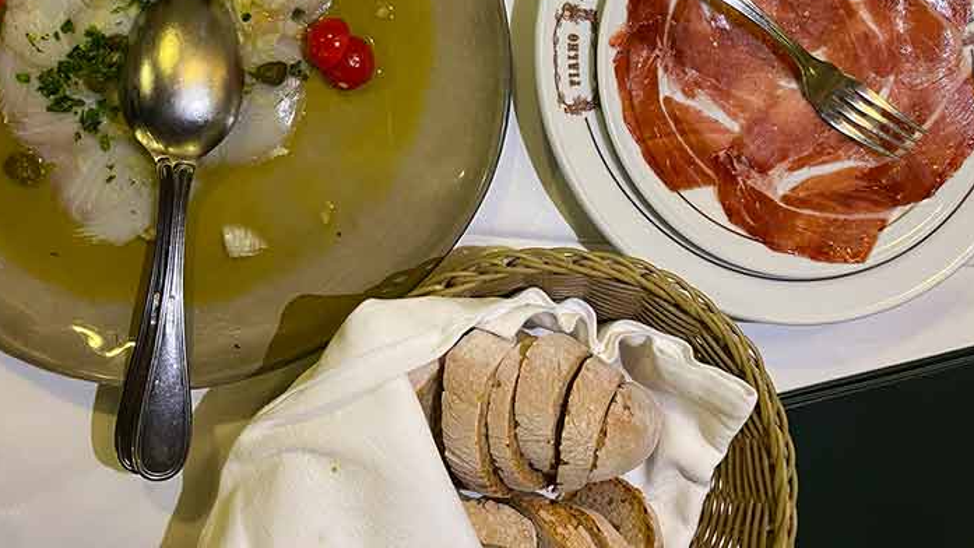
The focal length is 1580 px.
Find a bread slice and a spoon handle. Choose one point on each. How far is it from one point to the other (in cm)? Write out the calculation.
Bread slice: at (471, 410), depth: about 65.0 cm
Spoon handle: at (160, 348), depth: about 69.1 cm
Difference in the image plane: about 13.7 cm
Depth difference = 69.1 - 65.0 = 4.1 cm
Total distance = sqrt(difference in the image plane^2 + depth difference^2) = sqrt(13.7^2 + 4.1^2) = 14.3 cm
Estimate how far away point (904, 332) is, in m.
0.77
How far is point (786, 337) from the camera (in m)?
0.76
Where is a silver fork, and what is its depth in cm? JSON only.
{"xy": [813, 71], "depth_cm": 73.5}
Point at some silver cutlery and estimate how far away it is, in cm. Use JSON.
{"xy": [178, 136], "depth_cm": 70.6}
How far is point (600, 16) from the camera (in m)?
0.72
